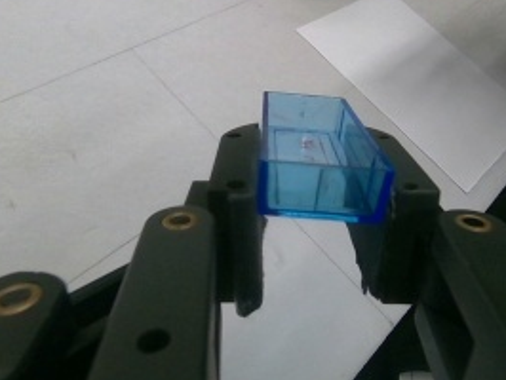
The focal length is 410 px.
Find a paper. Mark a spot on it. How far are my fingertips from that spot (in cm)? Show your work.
Where the fingertips would meet: at (294, 181), depth ≈ 10.8 cm
Paper: at (455, 113), depth ≈ 27.3 cm
Ahead = object depth − fingertip depth = 27.3 − 10.8 = 16.5 cm
Right of the fingertips ≈ 11.5 cm
Down from the fingertips ≈ -5.3 cm
Total distance = √(ahead² + right² + down²) = √(16.5² + 11.5² + (-5.3)²) = 20.8 cm
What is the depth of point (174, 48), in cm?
23.5
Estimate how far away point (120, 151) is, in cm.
19.6
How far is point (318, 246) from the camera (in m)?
0.201
